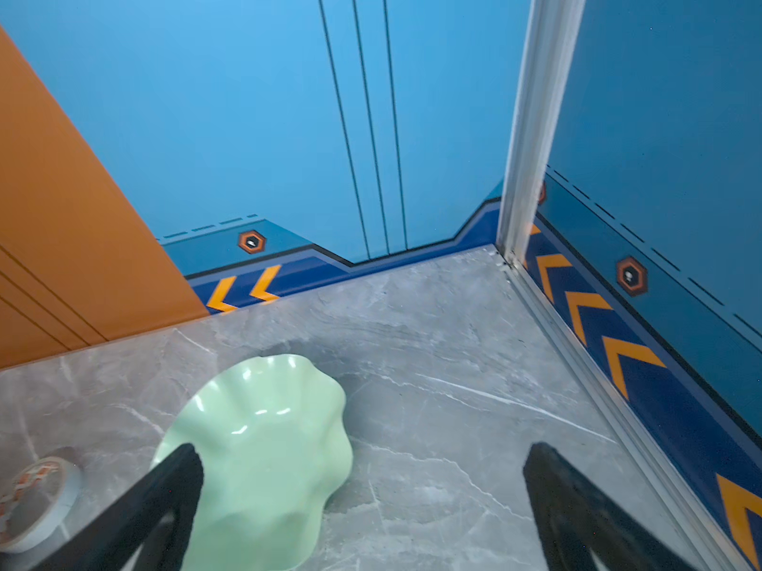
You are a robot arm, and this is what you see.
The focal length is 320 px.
left/right distance from the fingertips to the pale green wavy-rimmed dish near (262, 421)
Reply in plain English.
Answer:
13.7cm to the left.
gripper pushed 40cm where it points... still short of the pale green wavy-rimmed dish?
Answer:
No.
